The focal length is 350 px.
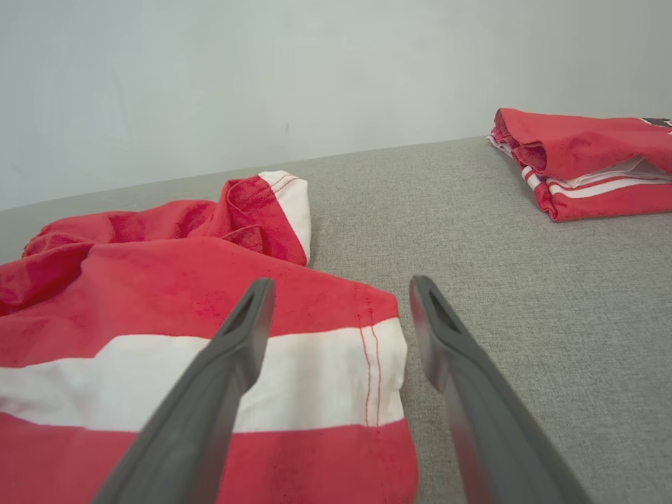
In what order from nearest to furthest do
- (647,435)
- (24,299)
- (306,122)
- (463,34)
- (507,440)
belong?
(507,440)
(647,435)
(24,299)
(463,34)
(306,122)

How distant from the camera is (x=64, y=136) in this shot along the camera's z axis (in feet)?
2.135

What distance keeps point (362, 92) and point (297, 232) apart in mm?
415

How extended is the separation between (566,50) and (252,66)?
48.8 centimetres

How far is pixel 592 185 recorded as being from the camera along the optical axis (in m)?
0.242

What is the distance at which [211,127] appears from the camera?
617 millimetres

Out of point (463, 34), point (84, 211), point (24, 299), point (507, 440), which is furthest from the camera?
point (463, 34)

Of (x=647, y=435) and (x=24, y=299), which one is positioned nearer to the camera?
(x=647, y=435)

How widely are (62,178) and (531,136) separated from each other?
83.9 cm

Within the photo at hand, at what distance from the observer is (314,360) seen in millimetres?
147

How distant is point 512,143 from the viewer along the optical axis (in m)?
0.316

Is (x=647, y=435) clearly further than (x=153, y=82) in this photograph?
No

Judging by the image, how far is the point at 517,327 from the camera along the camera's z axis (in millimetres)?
177

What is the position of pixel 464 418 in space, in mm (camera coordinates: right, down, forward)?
(25, 33, 67)

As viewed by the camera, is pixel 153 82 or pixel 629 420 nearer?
pixel 629 420

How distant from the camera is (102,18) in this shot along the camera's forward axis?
1.741 feet

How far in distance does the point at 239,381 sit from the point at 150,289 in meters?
0.129

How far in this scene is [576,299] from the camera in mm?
183

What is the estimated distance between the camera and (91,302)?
0.200 metres

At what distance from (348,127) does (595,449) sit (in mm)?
557

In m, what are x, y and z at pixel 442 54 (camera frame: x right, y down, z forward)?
(0.163, -0.304, 0.516)

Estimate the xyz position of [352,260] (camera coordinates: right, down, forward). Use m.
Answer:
(0.012, 0.006, 0.241)

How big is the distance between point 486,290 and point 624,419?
8.6 centimetres
